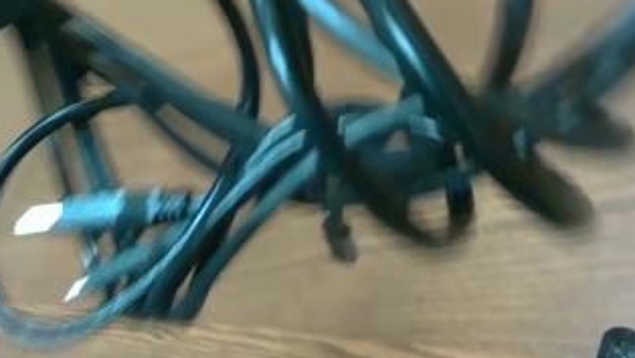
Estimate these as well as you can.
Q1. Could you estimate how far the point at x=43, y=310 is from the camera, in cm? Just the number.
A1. 78.6

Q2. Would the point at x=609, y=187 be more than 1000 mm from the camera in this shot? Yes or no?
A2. no

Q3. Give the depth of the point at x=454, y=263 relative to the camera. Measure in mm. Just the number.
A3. 474

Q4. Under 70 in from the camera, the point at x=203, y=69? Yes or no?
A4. yes

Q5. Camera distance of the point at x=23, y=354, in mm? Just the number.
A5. 773

